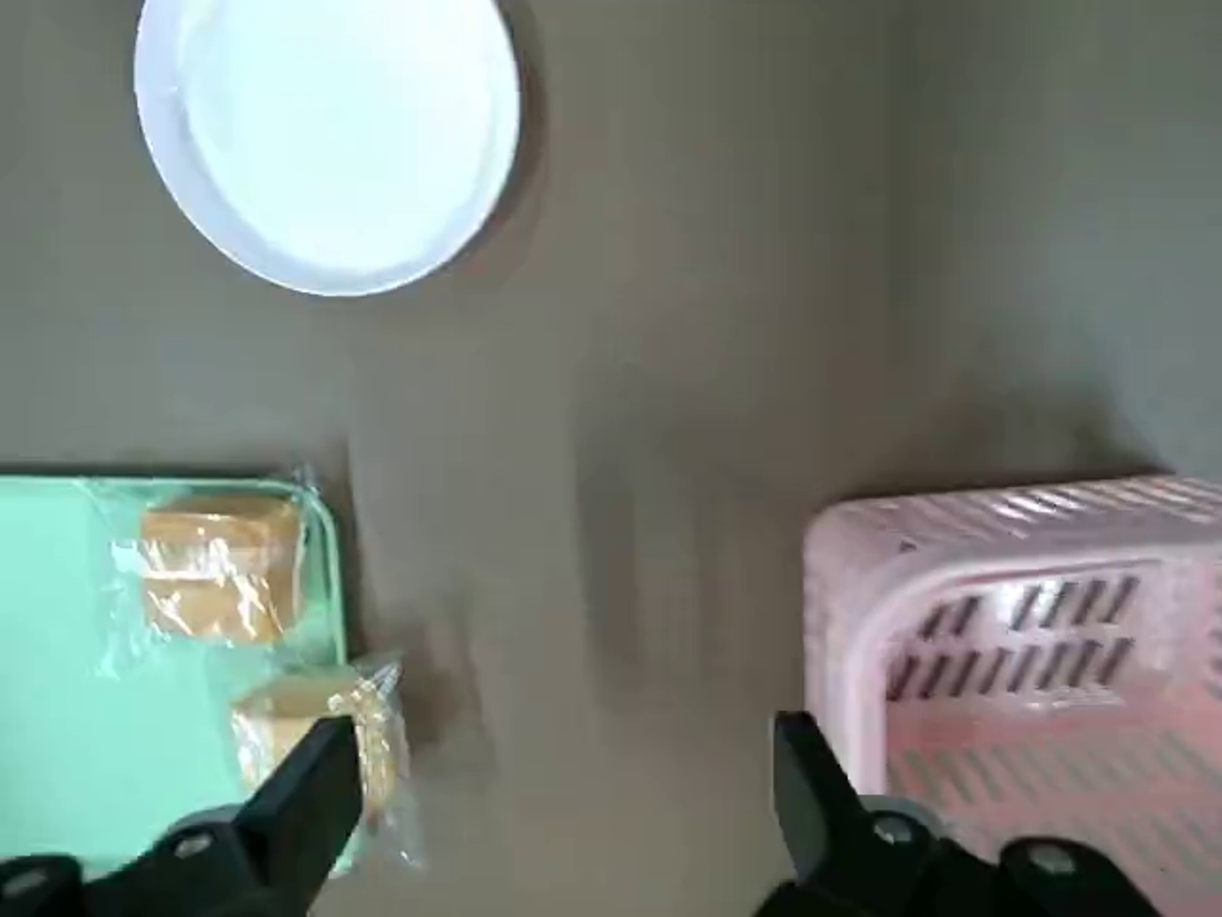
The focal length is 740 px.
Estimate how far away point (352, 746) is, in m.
0.137
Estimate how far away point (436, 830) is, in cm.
47.7
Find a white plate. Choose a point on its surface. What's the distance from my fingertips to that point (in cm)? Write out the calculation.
Where the fingertips would meet: at (572, 721), depth ≈ 15.6 cm
White plate: at (329, 134), depth ≈ 37.6 cm
Forward = object depth - fingertip depth = 37.6 - 15.6 = 22.0 cm
Right of the fingertips ≈ -13.7 cm
Down from the fingertips ≈ -22.2 cm
Total distance = √(forward² + right² + down²) = √(22.0² + (-13.7)² + (-22.2)²) = 34.1 cm
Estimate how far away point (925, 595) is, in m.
0.272
